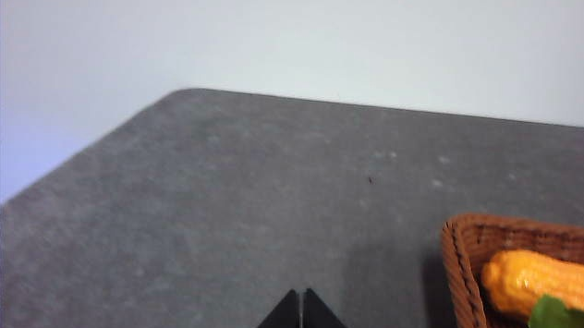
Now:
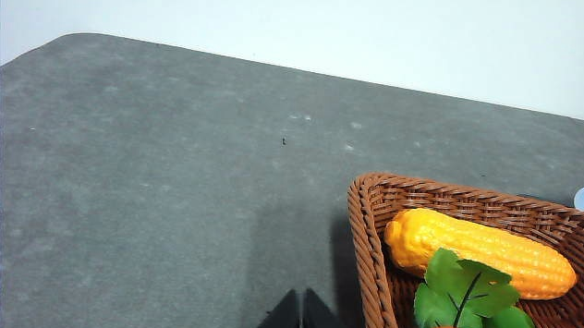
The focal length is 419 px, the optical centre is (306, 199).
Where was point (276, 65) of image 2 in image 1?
[360, 104]
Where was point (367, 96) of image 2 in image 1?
[453, 129]
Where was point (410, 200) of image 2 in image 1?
[508, 241]
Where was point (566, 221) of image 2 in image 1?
out of view
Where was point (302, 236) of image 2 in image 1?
[393, 277]
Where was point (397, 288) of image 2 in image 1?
out of view
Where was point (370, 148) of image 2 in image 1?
[459, 183]
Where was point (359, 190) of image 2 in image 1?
[453, 232]
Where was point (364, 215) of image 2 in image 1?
[459, 259]
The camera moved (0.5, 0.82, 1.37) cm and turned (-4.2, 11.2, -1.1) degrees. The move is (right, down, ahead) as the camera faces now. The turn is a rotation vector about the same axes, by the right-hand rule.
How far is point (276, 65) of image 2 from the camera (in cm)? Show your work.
In image 1: (360, 104)
Lens distortion: small
Without the rotation = (360, 104) rotated by (4.2, -11.2, 1.1) degrees = (280, 72)
Parallax in y = 72 - 65 = 7 px, too small to triangulate
Estimated depth ~ 72.1 cm
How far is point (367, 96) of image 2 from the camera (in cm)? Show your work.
In image 1: (453, 129)
Lens distortion: small
Without the rotation = (453, 129) rotated by (4.2, -11.2, 1.1) degrees = (369, 103)
Parallax in y = 103 - 96 = 7 px, too small to triangulate
Estimated depth ~ 67.2 cm
